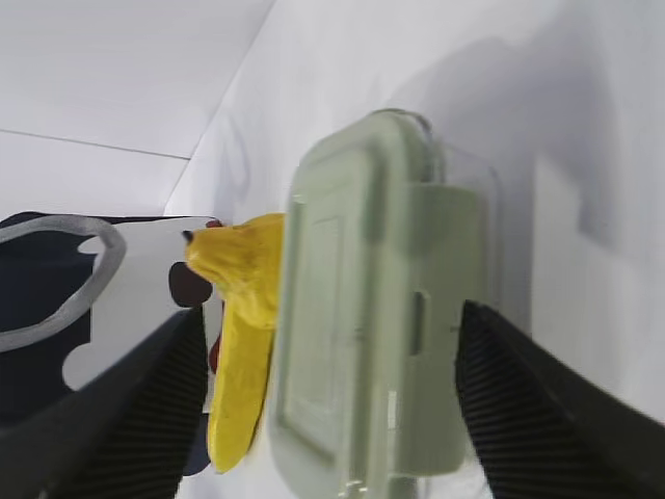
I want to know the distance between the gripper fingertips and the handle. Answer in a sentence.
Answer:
The handle is located 0.393 m from the end effector's fingertips.
